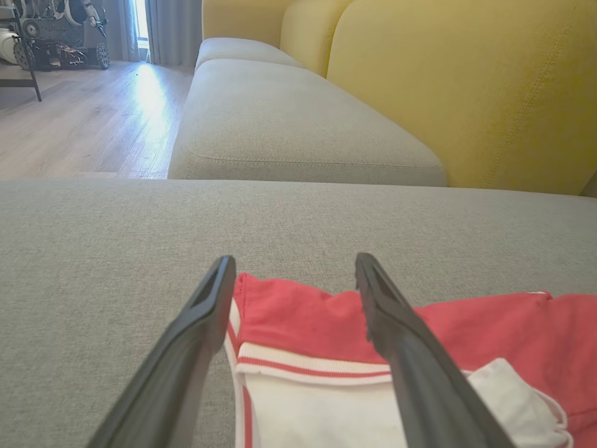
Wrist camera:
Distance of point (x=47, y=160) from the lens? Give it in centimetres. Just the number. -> 113.3
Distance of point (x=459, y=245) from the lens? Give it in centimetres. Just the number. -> 28.7
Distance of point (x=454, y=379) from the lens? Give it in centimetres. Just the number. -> 6.1
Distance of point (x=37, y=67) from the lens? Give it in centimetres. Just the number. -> 233.3
